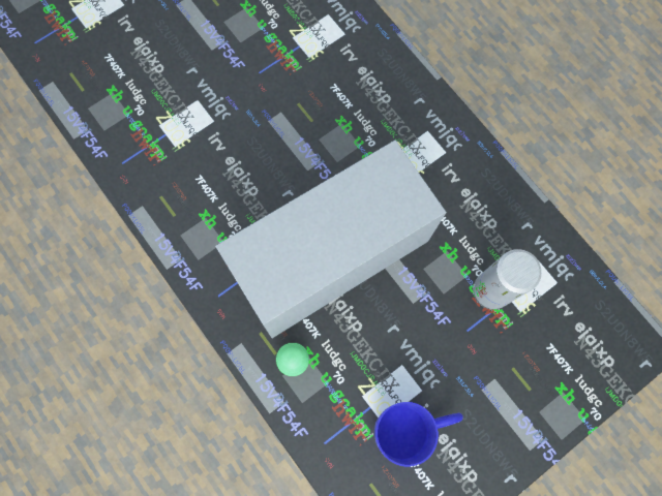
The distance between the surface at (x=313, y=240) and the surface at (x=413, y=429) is 29 centimetres.
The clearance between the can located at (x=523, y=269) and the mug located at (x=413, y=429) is 15 centimetres.
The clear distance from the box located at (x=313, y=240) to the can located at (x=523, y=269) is 8 centimetres.
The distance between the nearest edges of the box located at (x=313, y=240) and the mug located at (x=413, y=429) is 16 centimetres.
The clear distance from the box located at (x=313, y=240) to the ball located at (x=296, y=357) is 2 centimetres.
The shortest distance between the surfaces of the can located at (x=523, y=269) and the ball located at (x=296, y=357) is 24 centimetres.
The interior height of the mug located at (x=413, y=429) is 6 centimetres.
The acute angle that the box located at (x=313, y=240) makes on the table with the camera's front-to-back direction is 54 degrees.
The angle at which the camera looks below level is 76 degrees.
